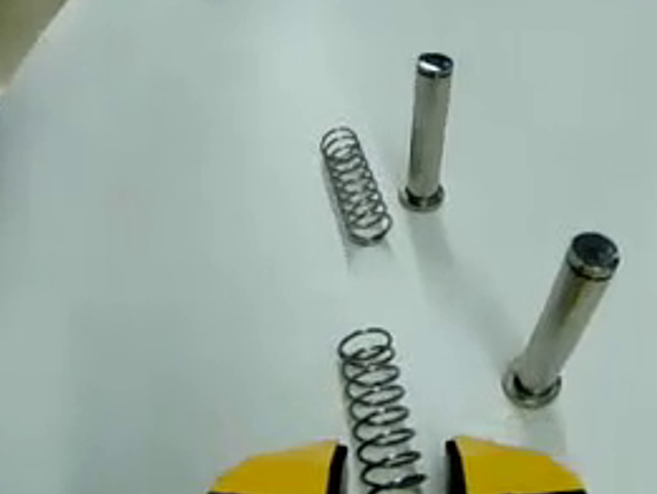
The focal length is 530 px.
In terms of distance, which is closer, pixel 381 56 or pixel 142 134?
pixel 142 134

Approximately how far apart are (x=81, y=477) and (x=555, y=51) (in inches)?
12.12

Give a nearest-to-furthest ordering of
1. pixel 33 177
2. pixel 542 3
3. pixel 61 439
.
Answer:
pixel 61 439 < pixel 33 177 < pixel 542 3

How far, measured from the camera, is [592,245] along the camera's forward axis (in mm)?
99

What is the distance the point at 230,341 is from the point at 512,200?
0.12 m

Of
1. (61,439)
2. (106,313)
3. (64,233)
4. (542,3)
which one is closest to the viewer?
(61,439)

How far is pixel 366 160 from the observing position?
0.644ft

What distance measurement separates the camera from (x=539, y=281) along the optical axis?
16.5 centimetres

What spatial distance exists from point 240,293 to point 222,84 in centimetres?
13.5

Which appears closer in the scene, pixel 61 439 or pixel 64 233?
pixel 61 439

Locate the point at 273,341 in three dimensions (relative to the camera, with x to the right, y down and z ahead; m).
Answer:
(-0.017, 0.028, 0.156)

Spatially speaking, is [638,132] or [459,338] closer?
[459,338]

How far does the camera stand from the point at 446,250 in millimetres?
177

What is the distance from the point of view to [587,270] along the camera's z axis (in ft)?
0.32

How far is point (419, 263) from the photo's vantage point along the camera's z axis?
174mm

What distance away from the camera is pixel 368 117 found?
23.3 centimetres

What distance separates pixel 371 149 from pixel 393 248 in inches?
2.18

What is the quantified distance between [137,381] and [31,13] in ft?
9.89

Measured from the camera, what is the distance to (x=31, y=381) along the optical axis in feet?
0.48

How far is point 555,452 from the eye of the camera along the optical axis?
4.94 inches

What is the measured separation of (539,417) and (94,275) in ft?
0.49

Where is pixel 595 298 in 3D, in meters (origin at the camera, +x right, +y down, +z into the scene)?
(0.056, 0.012, 0.102)

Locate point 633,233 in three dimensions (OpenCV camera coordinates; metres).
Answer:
(0.114, -0.003, 0.177)
